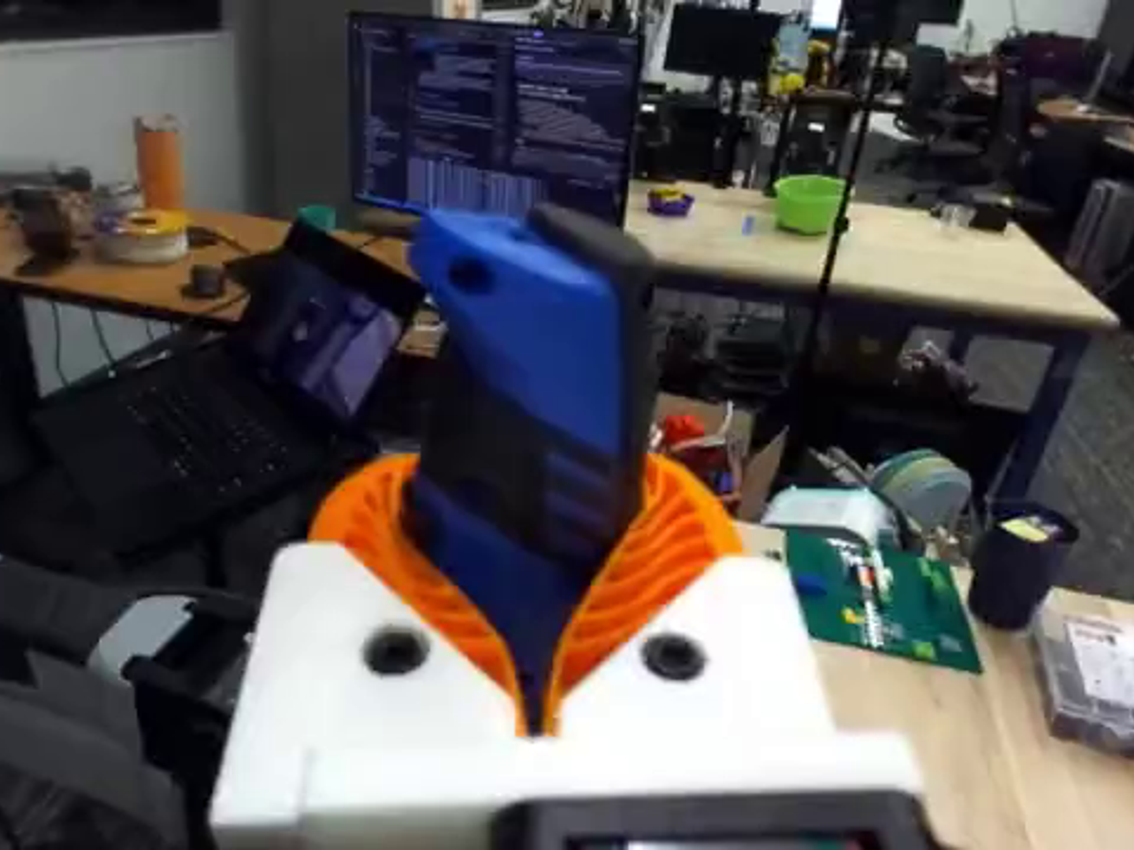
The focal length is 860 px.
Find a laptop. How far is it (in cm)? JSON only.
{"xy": [209, 428], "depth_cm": 102.9}
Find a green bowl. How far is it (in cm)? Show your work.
Position in the image: (809, 197)
Edge pixels: (778, 205), (837, 205)
Size in pixels = 837 - 778 = 59 px
Actual size ~ 18.0 cm
Distance = focal length * actual size / size in pixels = 860 * 18.0 / 59 = 262.4 cm
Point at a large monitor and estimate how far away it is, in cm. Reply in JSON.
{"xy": [492, 105], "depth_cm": 163.0}
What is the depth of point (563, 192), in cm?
160.6
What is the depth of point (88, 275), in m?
1.83
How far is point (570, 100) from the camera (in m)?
1.54
